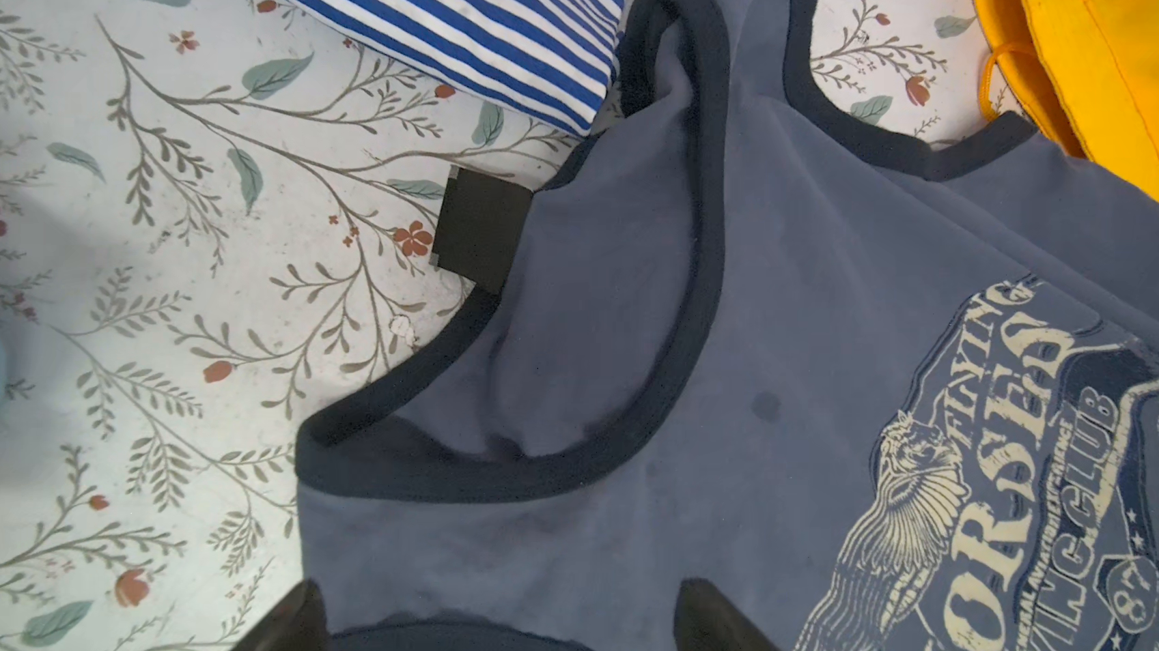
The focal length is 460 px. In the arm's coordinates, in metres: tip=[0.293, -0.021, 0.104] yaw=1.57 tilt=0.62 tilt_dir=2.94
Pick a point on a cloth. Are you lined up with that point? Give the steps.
Cloth: at (830, 381)
Going straight down, the gripper lands at: (473, 511)
Error right in the image ≈ 0.171 m
Error up in the image ≈ 0.050 m
Image right, in the arm's axes = (cos(yaw), sin(yaw)) = (cos(1.57), sin(1.57)) = (0.001, 1.000)
Image up, in the arm's axes = (-sin(yaw), cos(yaw)) = (-1.000, 0.001)
Move = error right · image right + error up · image up = 0.171 · (0.001, 1.000) + 0.050 · (-1.000, 0.001) = (-0.050, 0.171) m
New position = tip + move = (0.293, -0.021) + (-0.050, 0.171) = (0.243, 0.150) m
Distance to move = √((-0.050)² + 0.171²) = 0.178 m
Lined up (within 0.02 m)? 0.178 ≥ 0.02, so no
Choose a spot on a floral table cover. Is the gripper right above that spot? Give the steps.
Floral table cover: at (170, 170)
Going straight down, the gripper lands at: (473, 511)
Error right in the image ≈ -0.125 m
Error up in the image ≈ 0.132 m
Image right, in the arm's axes = (cos(yaw), sin(yaw)) = (cos(1.57), sin(1.57)) = (0.001, 1.000)
Image up, in the arm's axes = (-sin(yaw), cos(yaw)) = (-1.000, 0.001)
Move = error right · image right + error up · image up = -0.125 · (0.001, 1.000) + 0.132 · (-1.000, 0.001) = (-0.132, -0.125) m
New position = tip + move = (0.293, -0.021) + (-0.132, -0.125) = (0.161, -0.146) m
Distance to move = √((-0.132)² + (-0.125)²) = 0.182 m
Lined up (within 0.02 m)? 0.182 ≥ 0.02, so no
